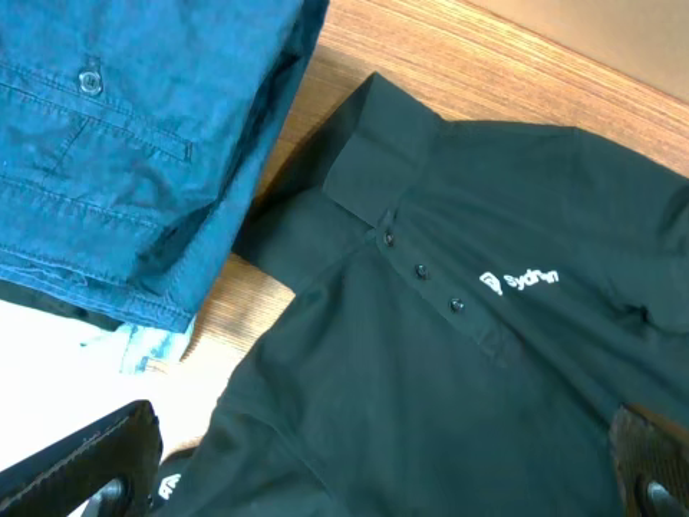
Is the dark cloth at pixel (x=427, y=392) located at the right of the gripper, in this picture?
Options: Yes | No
Yes
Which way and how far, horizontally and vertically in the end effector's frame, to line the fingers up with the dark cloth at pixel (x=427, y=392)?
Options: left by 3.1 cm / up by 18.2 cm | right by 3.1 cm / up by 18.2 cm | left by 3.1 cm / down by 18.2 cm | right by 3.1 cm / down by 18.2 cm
right by 3.1 cm / down by 18.2 cm
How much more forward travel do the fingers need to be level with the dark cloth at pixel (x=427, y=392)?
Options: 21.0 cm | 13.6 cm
21.0 cm
